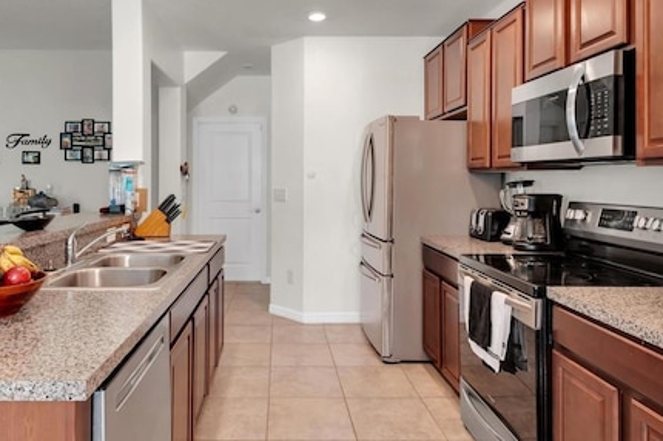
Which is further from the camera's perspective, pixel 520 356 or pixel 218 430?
pixel 218 430

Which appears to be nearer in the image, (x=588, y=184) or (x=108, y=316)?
(x=108, y=316)

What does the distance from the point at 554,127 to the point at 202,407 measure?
89.9 inches

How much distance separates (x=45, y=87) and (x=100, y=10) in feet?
5.76

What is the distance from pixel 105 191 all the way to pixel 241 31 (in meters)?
2.25

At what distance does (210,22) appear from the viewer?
11.7 ft

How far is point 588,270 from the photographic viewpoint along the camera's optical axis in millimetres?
2150

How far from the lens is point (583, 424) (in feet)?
5.46

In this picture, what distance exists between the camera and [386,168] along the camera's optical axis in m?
3.27

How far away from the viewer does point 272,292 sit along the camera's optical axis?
4483 mm

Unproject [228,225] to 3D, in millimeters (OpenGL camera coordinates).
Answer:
(-1270, -54, -5653)

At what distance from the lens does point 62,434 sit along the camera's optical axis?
3.06ft

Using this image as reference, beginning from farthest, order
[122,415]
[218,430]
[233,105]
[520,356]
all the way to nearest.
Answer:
[233,105]
[218,430]
[520,356]
[122,415]

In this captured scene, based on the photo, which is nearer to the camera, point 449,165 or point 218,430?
point 218,430

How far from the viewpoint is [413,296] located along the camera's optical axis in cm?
336

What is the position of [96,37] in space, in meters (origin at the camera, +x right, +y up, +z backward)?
(-2.18, 1.69, -4.01)

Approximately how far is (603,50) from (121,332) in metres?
1.98

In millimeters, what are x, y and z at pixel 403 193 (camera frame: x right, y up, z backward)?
(485, 198, -3277)

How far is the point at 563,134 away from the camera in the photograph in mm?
2123

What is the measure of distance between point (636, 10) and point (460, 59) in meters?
1.73

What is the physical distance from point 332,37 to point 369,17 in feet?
1.79

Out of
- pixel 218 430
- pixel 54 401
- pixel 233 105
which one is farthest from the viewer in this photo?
pixel 233 105

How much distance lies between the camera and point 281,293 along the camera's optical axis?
174 inches
